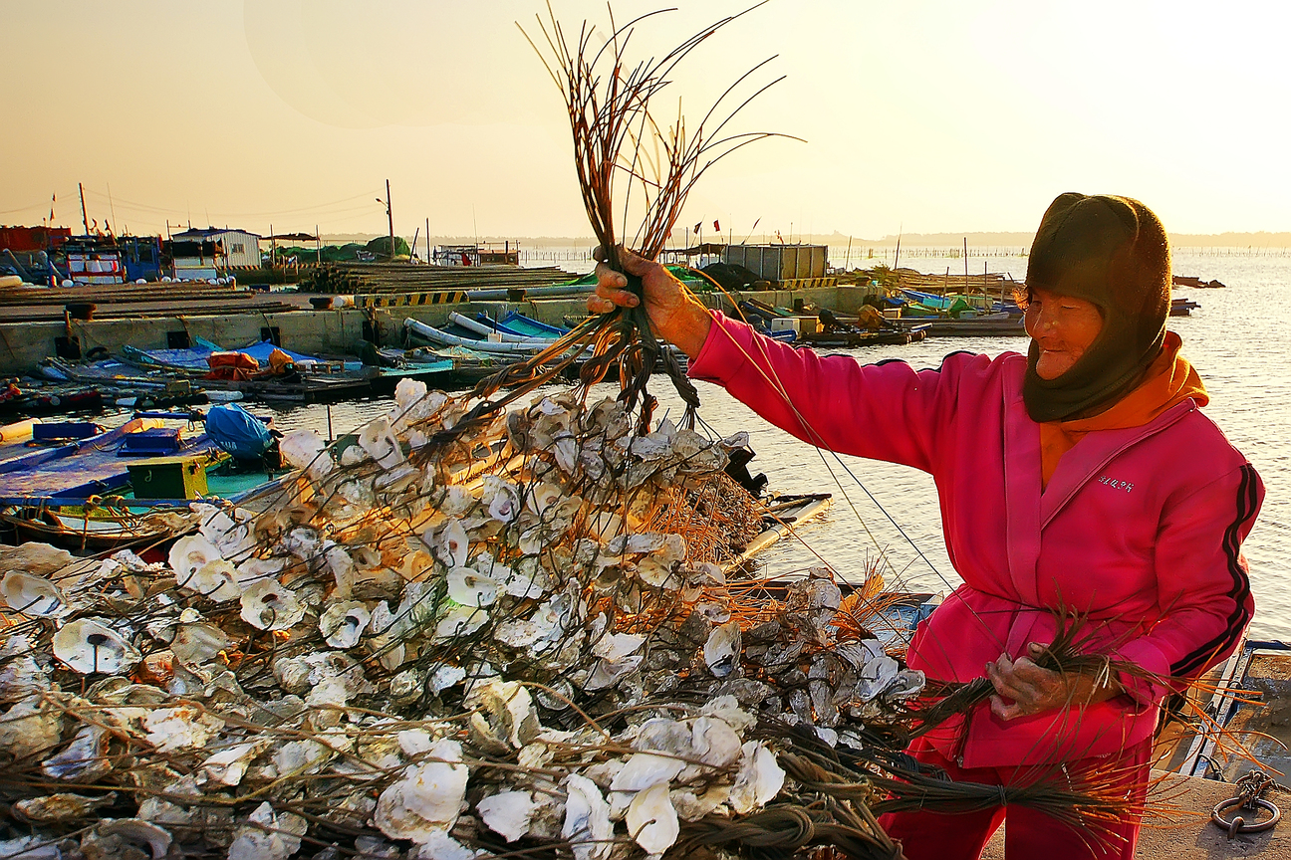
Q1. What's the distance to the oyster shell seen at 95,647 from the camera position? Reply in plain English.
A1. The distance between the lens and the oyster shell seen at 95,647 is 155 cm.

Q2. Before I do anything, I need to know how wide the pink tracksuit jacket seen at 1026,537 is. Reply in plain English.
A2. In reality, the pink tracksuit jacket seen at 1026,537 is 53 cm wide.

Q3. What size is the oyster shell seen at 95,647 along its longest edge? Reply in plain English.
A3. The physical length of the oyster shell seen at 95,647 comes to roughly 11 cm.

Q4. Check whether the width of the oyster shell seen at 95,647 is under 14 cm. True or false?
A4. true

Q5. How far away from the viewer does the pink tracksuit jacket seen at 1026,537 sit? Reply in plain English.
A5. In this image, the depth of the pink tracksuit jacket seen at 1026,537 is roughly 161 cm.

